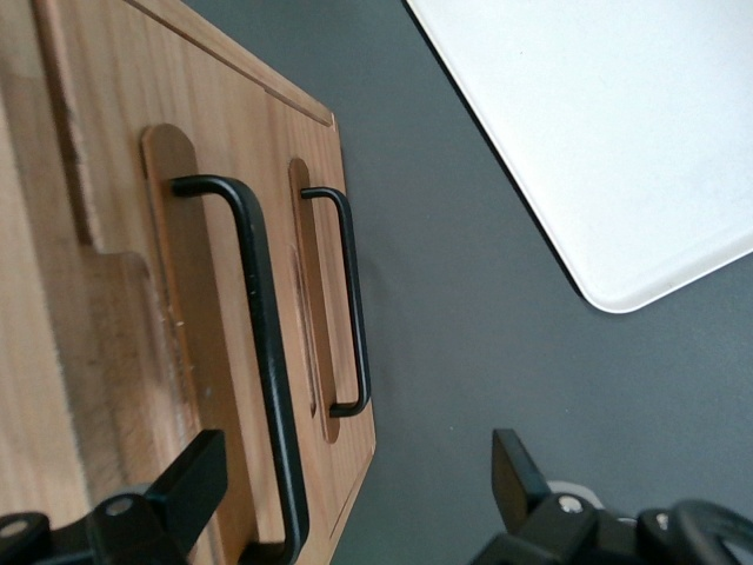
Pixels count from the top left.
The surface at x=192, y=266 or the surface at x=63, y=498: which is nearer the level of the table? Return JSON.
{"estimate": "surface at x=192, y=266"}
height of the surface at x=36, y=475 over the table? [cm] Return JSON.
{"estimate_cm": 33.9}
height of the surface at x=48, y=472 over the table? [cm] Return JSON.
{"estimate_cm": 33.9}
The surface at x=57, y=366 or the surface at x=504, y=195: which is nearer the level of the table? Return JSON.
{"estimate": "surface at x=504, y=195"}
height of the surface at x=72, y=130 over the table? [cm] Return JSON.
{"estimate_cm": 31.6}
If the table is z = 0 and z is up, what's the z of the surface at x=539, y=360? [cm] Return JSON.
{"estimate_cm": 0.0}
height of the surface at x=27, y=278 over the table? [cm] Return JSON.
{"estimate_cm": 33.7}
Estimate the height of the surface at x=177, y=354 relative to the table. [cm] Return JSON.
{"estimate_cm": 29.1}
